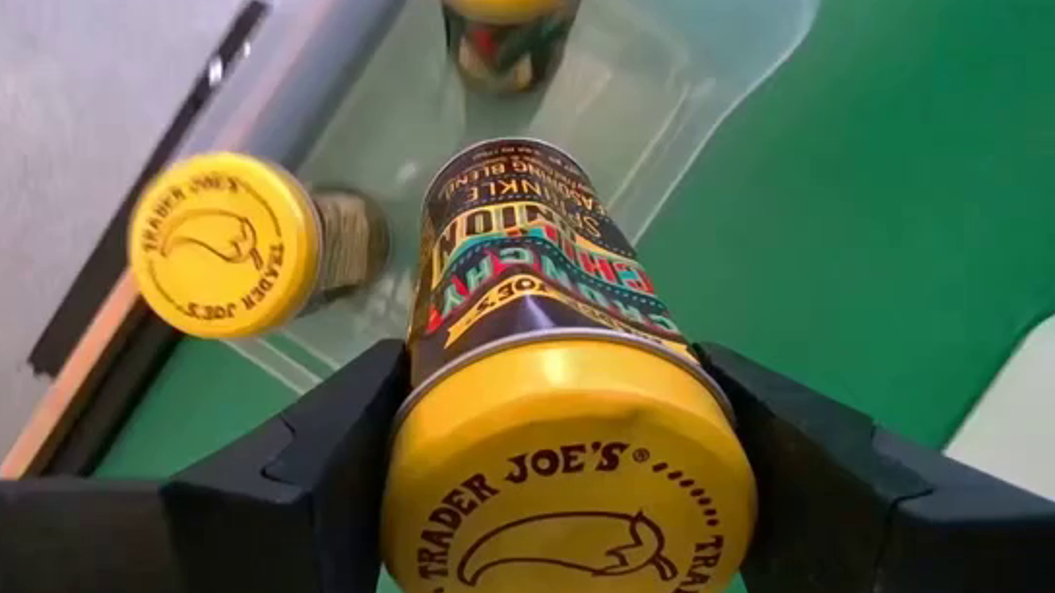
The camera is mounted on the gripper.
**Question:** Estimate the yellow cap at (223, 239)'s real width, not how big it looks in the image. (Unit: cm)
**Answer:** About 4.8 cm.

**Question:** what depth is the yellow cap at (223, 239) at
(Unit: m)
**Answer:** About 0.157 m.

